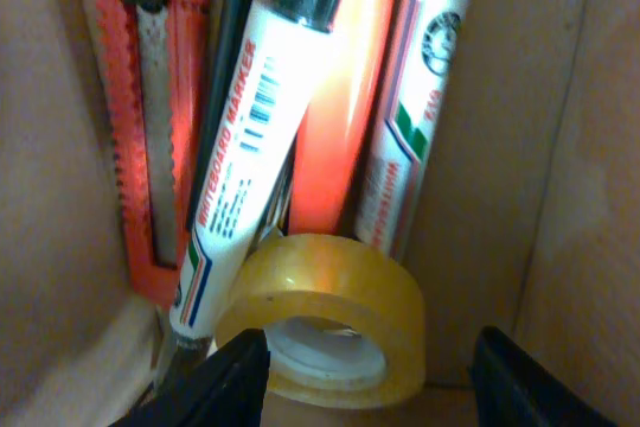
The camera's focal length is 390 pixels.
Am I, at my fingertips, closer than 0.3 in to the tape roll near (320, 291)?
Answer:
No
